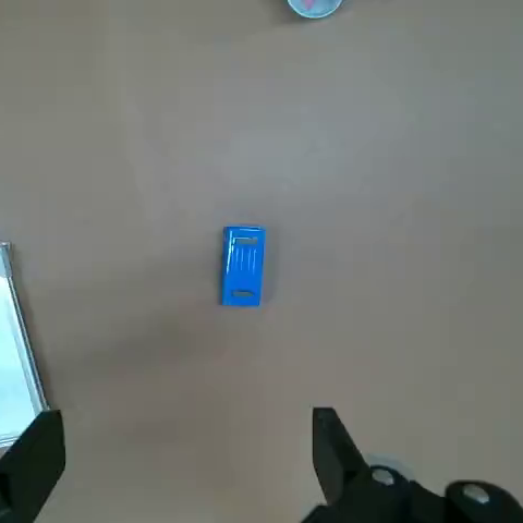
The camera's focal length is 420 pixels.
Give the straight-line distance between the blue eraser and the tool tip.
425 millimetres
